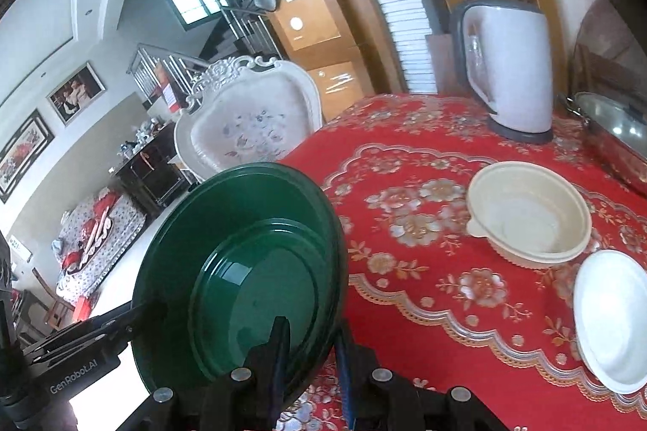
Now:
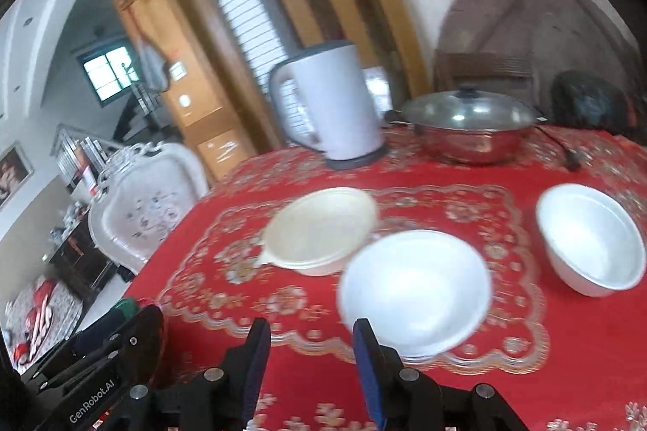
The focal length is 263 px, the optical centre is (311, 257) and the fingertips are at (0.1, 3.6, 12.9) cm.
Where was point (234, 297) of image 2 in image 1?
[406, 264]
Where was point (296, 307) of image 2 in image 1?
[497, 299]
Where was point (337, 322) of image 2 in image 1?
[543, 331]
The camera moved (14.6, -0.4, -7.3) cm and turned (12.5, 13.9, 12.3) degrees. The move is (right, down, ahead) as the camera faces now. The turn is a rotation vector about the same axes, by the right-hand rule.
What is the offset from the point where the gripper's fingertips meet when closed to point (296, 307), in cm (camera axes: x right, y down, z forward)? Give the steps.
In image 1: (497, 299)
Lens distortion: too large to triangulate
Depth ≈ 29.7 cm
Right of the camera = (x - centre x) × depth / focal length = (296 - 311) × 29.7 / 263 = -1.7 cm
Down from the camera = (y - centre y) × depth / focal length = (307 - 257) × 29.7 / 263 = 5.6 cm
From the fingertips = (right, down, depth) - fingertips = (-1.7, 5.6, 29.7) - (0.1, 3.6, 12.9) = (-1.8, 2.0, 16.8) cm
Between the fingers? no
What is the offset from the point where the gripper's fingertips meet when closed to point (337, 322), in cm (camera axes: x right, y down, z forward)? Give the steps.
In image 1: (543, 331)
Lens distortion: too large to triangulate
Depth ≈ 26.3 cm
Right of the camera = (x - centre x) × depth / focal length = (337 - 311) × 26.3 / 263 = 2.6 cm
Down from the camera = (y - centre y) × depth / focal length = (322 - 257) × 26.3 / 263 = 6.5 cm
From the fingertips = (right, down, depth) - fingertips = (2.6, 6.5, 26.3) - (0.1, 3.6, 12.9) = (2.5, 2.9, 13.4) cm
Between the fingers? no
